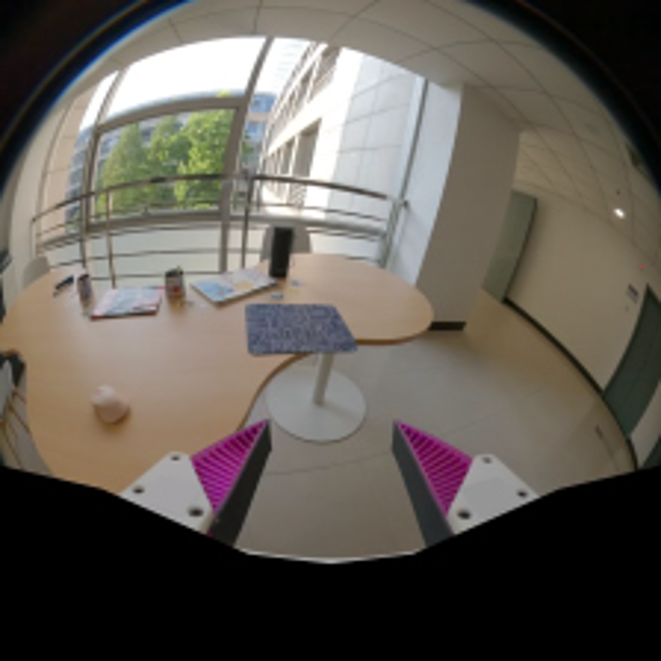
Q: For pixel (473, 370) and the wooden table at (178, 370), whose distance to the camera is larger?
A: Farther: pixel (473, 370)
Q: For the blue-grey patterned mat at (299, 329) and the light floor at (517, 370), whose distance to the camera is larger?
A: Farther: the light floor
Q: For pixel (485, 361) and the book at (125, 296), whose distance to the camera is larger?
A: Farther: pixel (485, 361)
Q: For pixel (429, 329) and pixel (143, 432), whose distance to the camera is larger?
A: Farther: pixel (429, 329)
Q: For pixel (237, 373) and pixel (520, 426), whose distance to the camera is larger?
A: Farther: pixel (520, 426)
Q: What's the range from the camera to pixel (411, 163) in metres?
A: Somewhere near 2.01 m.
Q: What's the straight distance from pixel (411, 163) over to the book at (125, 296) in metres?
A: I'd say 2.48 m.
